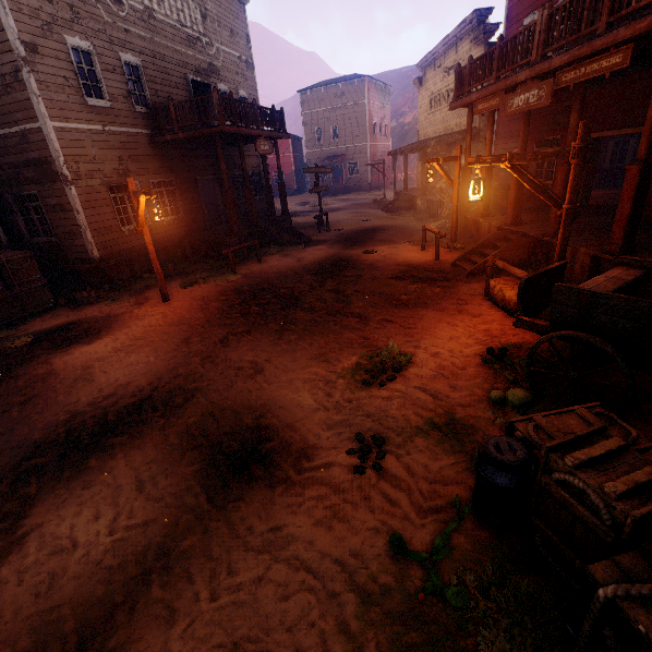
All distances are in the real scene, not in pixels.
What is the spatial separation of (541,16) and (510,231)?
16.2 ft

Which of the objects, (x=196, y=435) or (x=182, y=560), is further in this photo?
(x=196, y=435)

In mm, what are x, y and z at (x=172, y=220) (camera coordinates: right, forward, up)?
(-6381, 14486, 4380)

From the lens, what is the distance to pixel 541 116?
42.4 ft

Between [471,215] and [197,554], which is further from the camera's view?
[471,215]

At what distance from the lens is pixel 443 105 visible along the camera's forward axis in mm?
21158

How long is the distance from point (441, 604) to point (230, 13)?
24299mm

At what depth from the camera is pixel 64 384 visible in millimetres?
6404

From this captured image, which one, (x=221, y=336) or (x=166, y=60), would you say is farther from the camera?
(x=166, y=60)

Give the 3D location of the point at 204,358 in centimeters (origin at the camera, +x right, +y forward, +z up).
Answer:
(-240, 685, -63)

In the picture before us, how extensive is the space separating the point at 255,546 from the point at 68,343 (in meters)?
7.42

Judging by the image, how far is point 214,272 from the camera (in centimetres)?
1259

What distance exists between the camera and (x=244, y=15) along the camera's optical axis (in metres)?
19.1

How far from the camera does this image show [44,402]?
5.90 metres

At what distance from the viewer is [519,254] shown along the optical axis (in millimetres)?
9580

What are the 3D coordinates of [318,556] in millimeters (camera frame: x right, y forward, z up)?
(-64, 3126, -2071)

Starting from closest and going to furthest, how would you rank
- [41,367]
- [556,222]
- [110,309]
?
[41,367]
[556,222]
[110,309]

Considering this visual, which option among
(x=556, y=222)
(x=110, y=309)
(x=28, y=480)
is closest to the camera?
(x=28, y=480)

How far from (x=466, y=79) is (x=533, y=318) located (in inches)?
426

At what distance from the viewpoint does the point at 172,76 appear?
46.6 ft

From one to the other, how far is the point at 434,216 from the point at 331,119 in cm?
2676

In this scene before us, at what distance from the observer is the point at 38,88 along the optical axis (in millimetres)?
9479

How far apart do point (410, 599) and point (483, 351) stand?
428 cm
